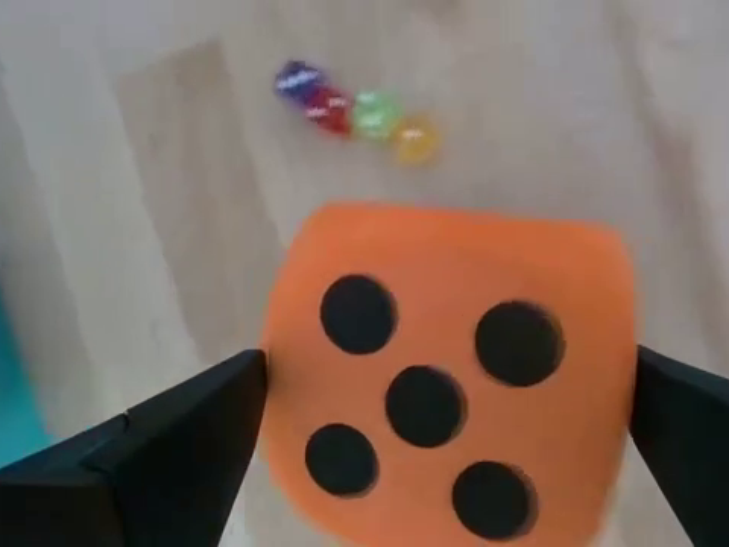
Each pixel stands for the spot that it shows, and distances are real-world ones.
Input: Now find how far pixel (219, 228) is from pixel (590, 104).
Output: 14.2 centimetres
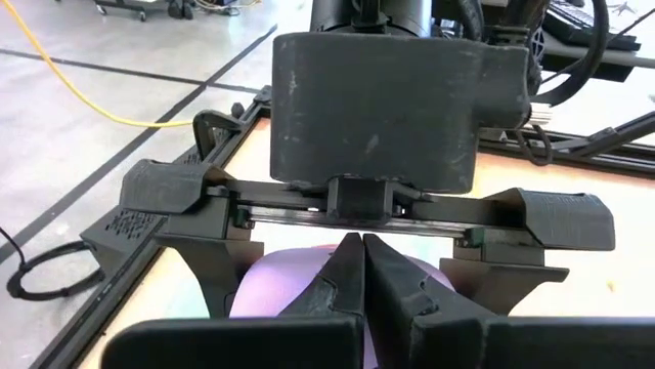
Input: Now find how far pixel (466, 118) is from pixel (464, 164).
Output: 1.2 centimetres
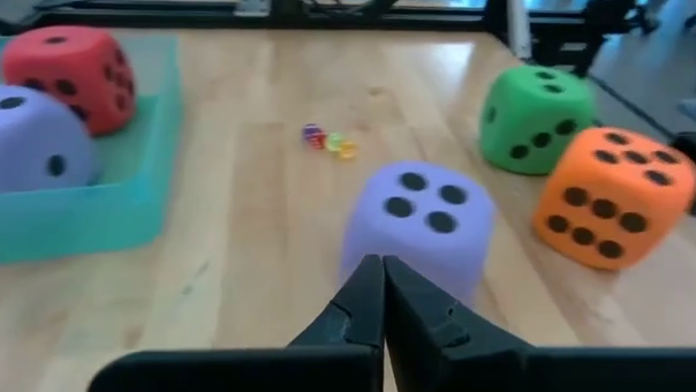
Input: Now find how far pixel (582, 293) is from pixel (449, 127).
Output: 22.5 centimetres
